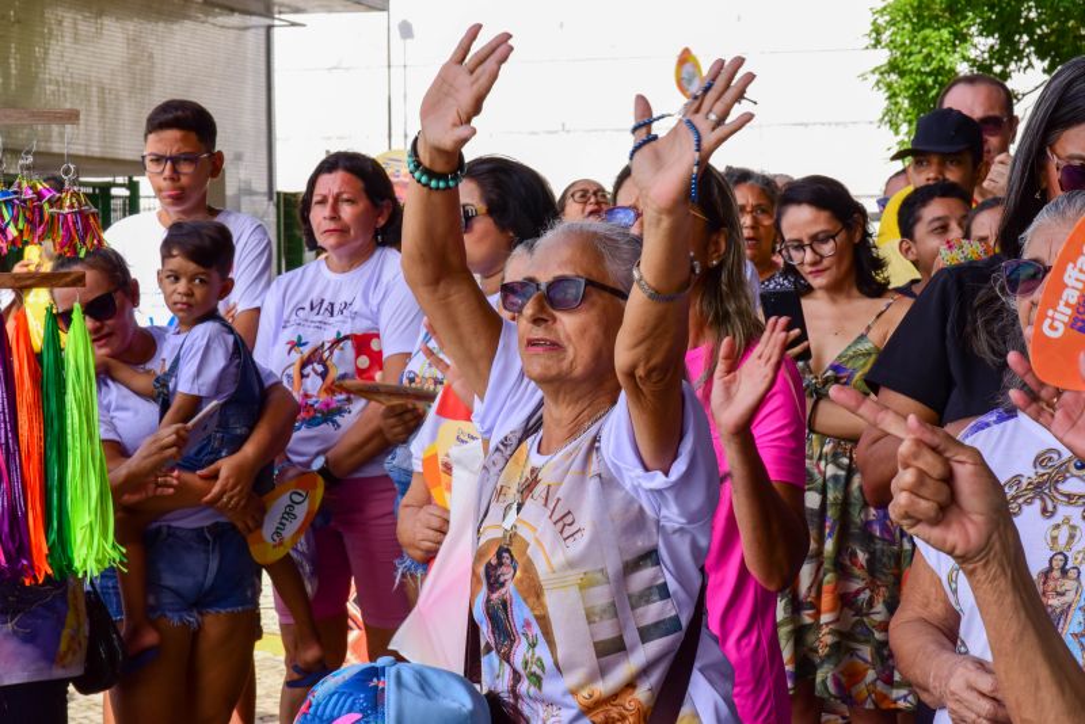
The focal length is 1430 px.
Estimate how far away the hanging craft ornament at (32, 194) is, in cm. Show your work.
Opposite edges: (27, 149), (27, 246)
True span ≈ 22.3 cm
Span in the image = 246 - 149 = 97 px
Depth = focal length × true span / span in the image = 1430 × 22.3 / 97 = 328.8 cm
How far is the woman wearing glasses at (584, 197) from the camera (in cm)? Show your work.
Opposite edges: (557, 203), (610, 203)
True span ≈ 22.1 cm
Span in the image = 610 - 557 = 53 px
Depth = focal length × true span / span in the image = 1430 × 22.1 / 53 = 596.3 cm
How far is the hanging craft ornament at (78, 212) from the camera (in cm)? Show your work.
Opposite edges: (64, 164), (93, 250)
True span ≈ 21.6 cm
Span in the image = √((93 - 64)² + (250 - 164)²) = 91 px
Depth = focal length × true span / span in the image = 1430 × 21.6 / 91 = 339.4 cm
